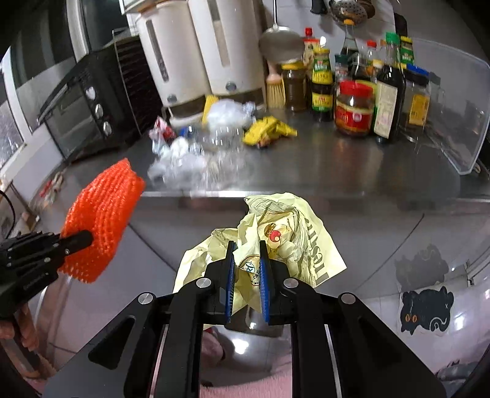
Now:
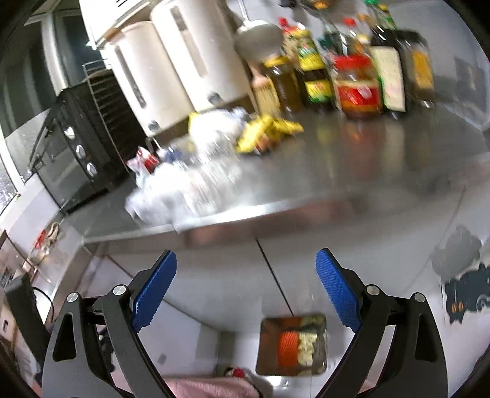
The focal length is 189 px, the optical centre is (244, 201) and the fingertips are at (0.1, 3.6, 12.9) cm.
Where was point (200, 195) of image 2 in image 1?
[212, 174]
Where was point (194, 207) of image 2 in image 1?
[207, 182]
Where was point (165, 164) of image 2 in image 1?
[182, 138]
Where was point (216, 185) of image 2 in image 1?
[224, 168]
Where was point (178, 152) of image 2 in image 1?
[195, 132]
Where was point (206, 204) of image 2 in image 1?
[216, 182]
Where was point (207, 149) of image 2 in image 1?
[218, 133]
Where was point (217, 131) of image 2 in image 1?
[229, 120]
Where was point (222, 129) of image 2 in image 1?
[234, 119]
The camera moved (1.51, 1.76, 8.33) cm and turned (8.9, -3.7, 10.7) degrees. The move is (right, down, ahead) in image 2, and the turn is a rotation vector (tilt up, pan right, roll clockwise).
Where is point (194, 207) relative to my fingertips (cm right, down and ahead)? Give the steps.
In image 1: (207, 182)
Lens distortion: small
Corrected for the turn = (207, 182) rotated by (-8.9, 3.7, -10.7) degrees = (219, 217)
Shift in x = 219 - 194 = 25 px
Pixels from centre = 219 - 244 = -25 px
Depth = (focal length × move right - pixels from centre × move ahead) / shift = (189 × 1.51 - (-25) × 8.33) / 25 = (285.39 - (-208.25)) / 25 = 493.64 / 25 = 19.7 cm
Right of the camera = (x - centre x) × depth / focal length = (194 - 244) × 19.7 / 189 = -5.2 cm
Down from the camera = (y - centre y) × depth / focal length = (207 - 201) × 19.7 / 189 = 0.6 cm
Offset = (right, down, depth) - fingertips = (-5.2, 0.6, 19.7) - (0.1, 3.6, 12.9) = (-5.3, -3.0, 6.8) cm
If I closed now, would that point be between the fingertips? no
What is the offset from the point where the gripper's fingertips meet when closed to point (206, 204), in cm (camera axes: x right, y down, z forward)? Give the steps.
In image 1: (216, 182)
Lens distortion: small
Corrected for the turn = (216, 182) rotated by (-8.9, 3.7, -10.7) degrees = (228, 216)
Shift in x = 228 - 206 = 22 px
Pixels from centre = 228 - 244 = -16 px
Depth = (focal length × move right - pixels from centre × move ahead) / shift = (189 × 1.51 - (-16) × 8.33) / 22 = (285.39 - (-133.28)) / 22 = 418.67 / 22 = 19.0 cm
Right of the camera = (x - centre x) × depth / focal length = (206 - 244) × 19.0 / 189 = -3.8 cm
Down from the camera = (y - centre y) × depth / focal length = (204 - 201) × 19.0 / 189 = 0.3 cm
Offset = (right, down, depth) - fingertips = (-3.8, 0.3, 19.0) - (0.1, 3.6, 12.9) = (-3.9, -3.3, 6.1) cm
If I closed now, would that point be between the fingertips? no
